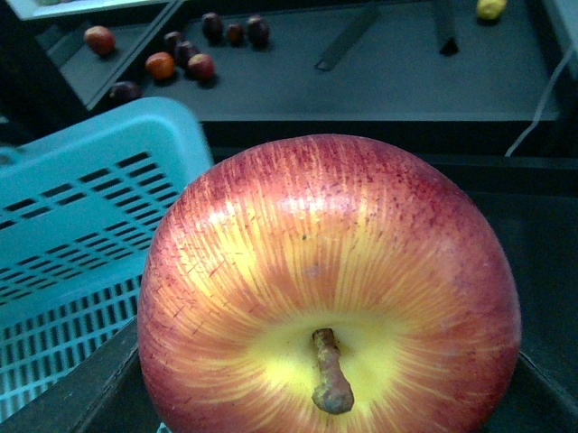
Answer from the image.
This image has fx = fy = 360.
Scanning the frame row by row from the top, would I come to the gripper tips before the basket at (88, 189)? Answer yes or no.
No.

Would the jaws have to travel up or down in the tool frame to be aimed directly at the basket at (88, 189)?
Down.

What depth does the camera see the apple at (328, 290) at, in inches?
2.3 in.

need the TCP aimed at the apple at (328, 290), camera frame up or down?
Up.

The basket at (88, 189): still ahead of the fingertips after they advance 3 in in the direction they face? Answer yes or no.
Yes.

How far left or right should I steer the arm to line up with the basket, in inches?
Left 6.2 in.

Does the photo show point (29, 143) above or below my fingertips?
Above.

